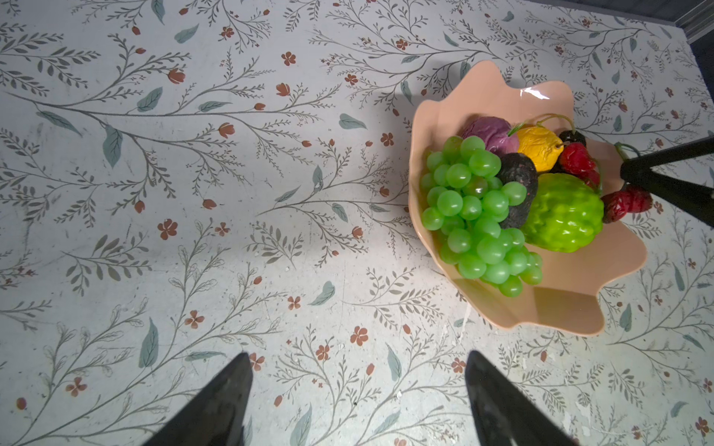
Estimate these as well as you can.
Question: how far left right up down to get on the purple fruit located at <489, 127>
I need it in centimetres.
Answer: Right 13.2 cm, then up 5.6 cm

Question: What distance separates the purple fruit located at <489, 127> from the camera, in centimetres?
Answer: Around 24.5 cm

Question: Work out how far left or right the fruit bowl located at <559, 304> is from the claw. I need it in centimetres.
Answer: Right 19.0 cm

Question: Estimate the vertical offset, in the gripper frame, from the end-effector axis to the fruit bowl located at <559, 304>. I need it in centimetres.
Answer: Down 8.0 cm

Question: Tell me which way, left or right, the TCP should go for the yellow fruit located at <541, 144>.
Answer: Right

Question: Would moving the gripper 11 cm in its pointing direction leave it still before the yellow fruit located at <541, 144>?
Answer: Yes

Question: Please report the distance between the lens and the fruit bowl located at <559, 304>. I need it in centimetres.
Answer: Around 23.3 cm

